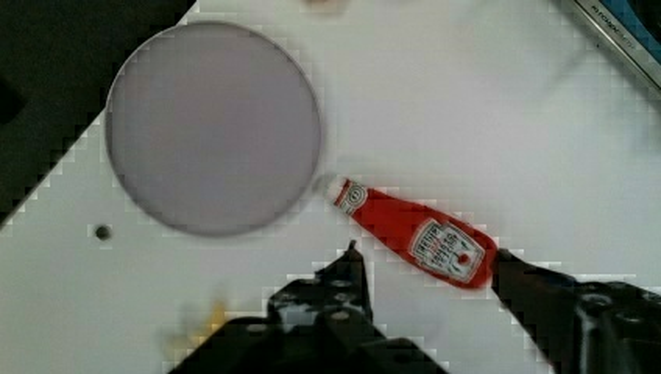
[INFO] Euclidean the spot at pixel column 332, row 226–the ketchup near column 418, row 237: 10 centimetres
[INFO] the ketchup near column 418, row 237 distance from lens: 53 centimetres
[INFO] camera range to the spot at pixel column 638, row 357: 9 centimetres
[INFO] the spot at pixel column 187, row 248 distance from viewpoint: 55 centimetres
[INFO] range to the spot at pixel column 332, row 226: 56 centimetres
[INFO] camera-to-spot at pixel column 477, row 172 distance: 56 centimetres
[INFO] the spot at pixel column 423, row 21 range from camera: 57 centimetres
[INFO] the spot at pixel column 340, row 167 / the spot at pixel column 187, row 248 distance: 20 centimetres
